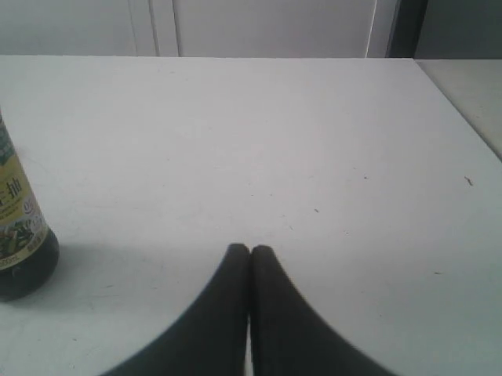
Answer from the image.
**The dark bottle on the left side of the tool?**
Yes.

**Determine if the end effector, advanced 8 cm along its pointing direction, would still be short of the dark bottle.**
Yes.

